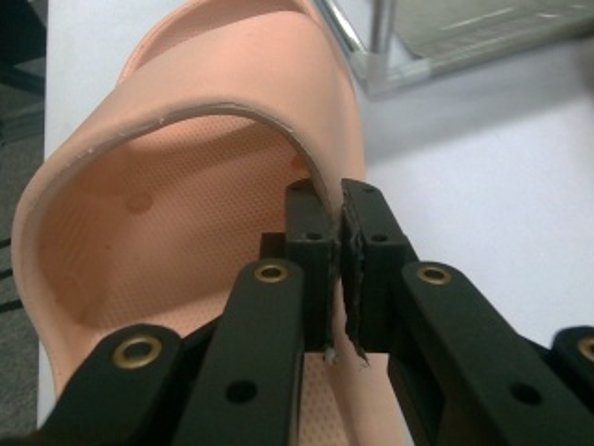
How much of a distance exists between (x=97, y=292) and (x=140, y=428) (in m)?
0.104

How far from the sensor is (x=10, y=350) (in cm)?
87.2

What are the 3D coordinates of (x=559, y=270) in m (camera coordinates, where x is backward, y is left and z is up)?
(-0.157, -0.104, -0.019)

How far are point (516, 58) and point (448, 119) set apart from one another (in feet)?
0.202

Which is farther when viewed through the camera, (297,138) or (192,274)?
(192,274)

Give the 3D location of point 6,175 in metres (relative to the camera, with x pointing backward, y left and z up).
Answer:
(-1.123, 0.813, 0.133)

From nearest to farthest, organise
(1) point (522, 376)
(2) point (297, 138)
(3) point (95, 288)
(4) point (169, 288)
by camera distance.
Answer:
(1) point (522, 376), (2) point (297, 138), (3) point (95, 288), (4) point (169, 288)

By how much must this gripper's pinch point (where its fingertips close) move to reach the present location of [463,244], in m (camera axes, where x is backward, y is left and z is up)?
(-0.054, -0.057, -0.002)

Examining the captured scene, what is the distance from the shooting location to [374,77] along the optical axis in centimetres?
20.4

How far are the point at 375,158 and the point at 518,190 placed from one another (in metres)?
0.065

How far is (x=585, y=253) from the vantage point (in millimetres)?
159

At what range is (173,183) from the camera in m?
0.170

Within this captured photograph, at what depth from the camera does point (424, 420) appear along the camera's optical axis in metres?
0.067

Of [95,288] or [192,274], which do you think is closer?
[95,288]

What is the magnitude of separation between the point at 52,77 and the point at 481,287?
26.8 cm

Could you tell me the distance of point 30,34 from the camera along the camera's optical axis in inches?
41.63

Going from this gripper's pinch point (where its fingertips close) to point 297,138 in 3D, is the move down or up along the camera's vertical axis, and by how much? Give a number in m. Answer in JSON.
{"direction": "up", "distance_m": 0.027}

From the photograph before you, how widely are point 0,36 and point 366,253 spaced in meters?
1.323

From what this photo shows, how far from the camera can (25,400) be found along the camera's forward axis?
0.818 m

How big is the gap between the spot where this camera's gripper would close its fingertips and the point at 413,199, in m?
0.079

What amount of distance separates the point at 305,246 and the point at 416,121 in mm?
143

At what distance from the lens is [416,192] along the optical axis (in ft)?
0.594

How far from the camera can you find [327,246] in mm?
83

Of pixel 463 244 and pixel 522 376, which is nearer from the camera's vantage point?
pixel 522 376

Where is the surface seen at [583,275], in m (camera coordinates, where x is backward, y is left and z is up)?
(-0.155, -0.112, -0.021)

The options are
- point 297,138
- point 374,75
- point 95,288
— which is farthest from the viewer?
point 374,75

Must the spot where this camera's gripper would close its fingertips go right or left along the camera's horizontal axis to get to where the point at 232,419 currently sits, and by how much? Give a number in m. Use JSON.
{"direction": "left", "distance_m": 0.019}
